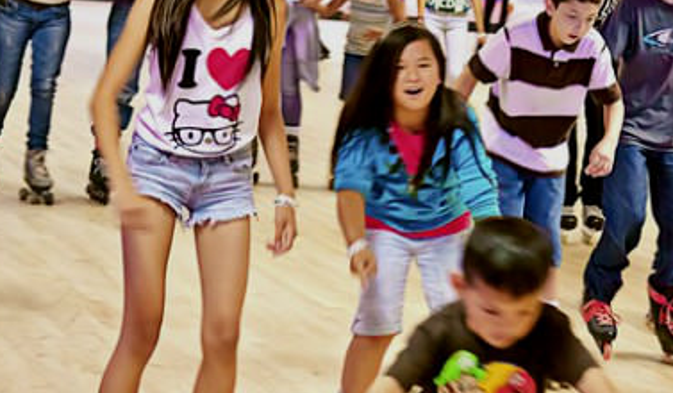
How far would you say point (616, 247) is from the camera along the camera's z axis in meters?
5.06

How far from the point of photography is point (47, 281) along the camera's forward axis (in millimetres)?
5349

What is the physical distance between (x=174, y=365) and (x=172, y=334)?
0.34m

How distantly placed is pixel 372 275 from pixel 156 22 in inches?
29.9

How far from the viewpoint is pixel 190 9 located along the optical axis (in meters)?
3.05

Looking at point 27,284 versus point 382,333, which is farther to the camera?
point 27,284

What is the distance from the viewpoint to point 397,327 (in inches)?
140

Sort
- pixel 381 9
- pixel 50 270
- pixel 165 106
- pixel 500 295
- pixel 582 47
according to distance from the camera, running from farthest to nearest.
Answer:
pixel 381 9, pixel 50 270, pixel 582 47, pixel 165 106, pixel 500 295

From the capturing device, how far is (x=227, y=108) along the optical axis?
308cm

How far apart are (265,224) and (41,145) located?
93cm

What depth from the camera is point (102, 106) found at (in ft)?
9.96

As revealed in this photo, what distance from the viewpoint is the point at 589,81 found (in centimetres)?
469

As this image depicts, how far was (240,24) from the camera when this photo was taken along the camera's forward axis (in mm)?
3087

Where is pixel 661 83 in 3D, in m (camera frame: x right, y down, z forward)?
(0.94, -0.33, 5.01)

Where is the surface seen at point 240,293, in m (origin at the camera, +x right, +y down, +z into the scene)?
(-0.18, 0.18, 3.13)

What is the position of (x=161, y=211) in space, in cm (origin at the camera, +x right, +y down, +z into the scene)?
(-31, 3, 306)

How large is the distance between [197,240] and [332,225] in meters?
3.75

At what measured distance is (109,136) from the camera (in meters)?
3.02

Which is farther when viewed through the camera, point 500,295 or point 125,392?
point 125,392

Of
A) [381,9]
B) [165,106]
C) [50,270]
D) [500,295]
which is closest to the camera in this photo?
[500,295]

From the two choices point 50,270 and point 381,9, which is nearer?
point 50,270

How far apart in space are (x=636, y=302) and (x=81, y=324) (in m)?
2.06

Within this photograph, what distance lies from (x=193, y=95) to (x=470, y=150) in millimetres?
727
